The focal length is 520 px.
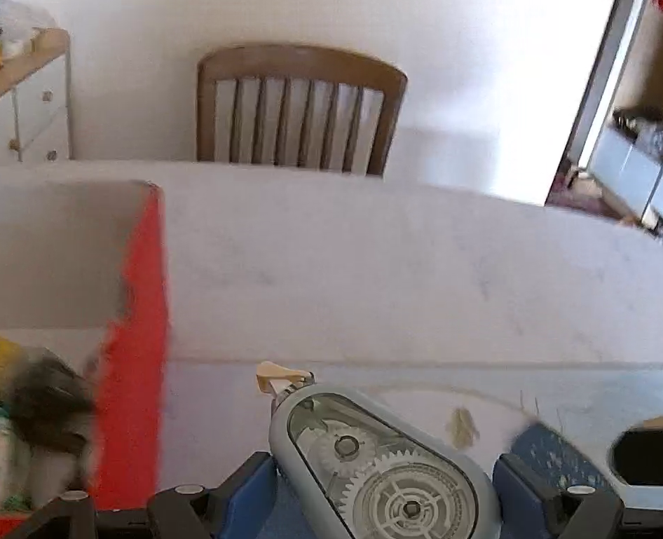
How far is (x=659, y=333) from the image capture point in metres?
0.442

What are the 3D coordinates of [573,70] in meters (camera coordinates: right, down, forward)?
(0.627, -0.554, 1.231)

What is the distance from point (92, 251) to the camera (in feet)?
1.021

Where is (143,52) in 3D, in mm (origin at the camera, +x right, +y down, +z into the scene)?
(-440, -508, 1091)

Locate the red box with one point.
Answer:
(139, 333)

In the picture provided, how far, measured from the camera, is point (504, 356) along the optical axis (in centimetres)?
38.2

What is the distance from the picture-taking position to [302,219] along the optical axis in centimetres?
50.8

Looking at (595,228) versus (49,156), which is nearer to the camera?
(595,228)

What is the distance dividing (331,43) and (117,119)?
537 millimetres

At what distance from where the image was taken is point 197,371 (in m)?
0.331

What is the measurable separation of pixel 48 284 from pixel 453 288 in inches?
12.76

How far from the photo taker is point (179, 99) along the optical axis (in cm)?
117.1

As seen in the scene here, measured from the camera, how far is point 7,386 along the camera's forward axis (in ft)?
0.803

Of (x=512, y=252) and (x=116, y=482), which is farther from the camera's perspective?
(x=512, y=252)

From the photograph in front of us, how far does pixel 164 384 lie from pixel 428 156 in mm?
1153

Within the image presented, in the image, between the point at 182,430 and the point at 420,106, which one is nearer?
the point at 182,430

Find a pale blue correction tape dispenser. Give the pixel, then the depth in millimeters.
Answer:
(384, 488), 139 millimeters

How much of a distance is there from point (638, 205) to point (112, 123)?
260.0cm

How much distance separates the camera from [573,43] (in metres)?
1.184
